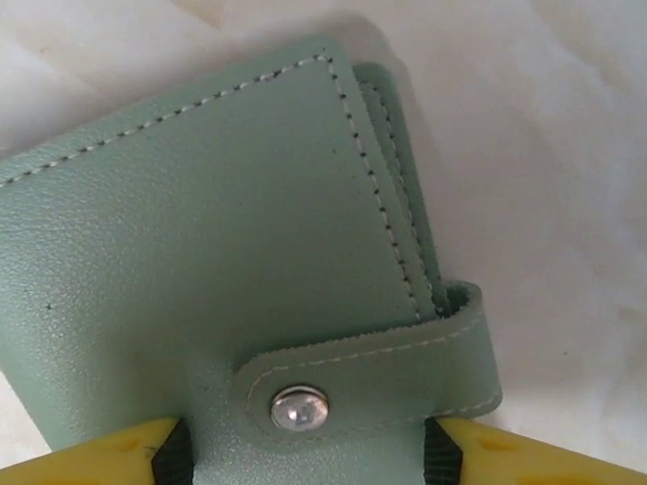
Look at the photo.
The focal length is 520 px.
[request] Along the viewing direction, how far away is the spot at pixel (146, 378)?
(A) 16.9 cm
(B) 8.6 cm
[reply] (B) 8.6 cm
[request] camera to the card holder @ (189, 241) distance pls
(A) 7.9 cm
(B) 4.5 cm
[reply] (A) 7.9 cm
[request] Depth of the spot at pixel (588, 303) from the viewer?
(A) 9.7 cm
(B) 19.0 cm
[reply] (A) 9.7 cm
